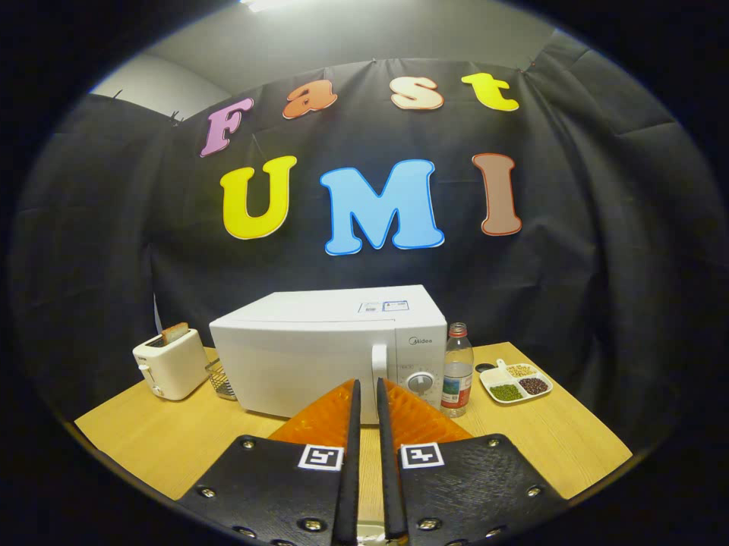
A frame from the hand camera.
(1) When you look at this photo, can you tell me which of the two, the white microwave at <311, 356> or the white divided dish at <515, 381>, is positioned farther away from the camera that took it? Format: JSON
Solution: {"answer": "white divided dish"}
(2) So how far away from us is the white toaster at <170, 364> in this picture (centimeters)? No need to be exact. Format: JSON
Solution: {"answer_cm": 41}
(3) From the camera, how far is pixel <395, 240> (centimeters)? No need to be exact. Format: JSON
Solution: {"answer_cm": 69}
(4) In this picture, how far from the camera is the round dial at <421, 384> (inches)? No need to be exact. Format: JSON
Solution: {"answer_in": 12}
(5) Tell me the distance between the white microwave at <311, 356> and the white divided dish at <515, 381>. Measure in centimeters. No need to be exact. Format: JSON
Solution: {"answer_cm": 43}
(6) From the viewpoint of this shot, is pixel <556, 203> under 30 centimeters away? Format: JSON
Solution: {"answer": false}
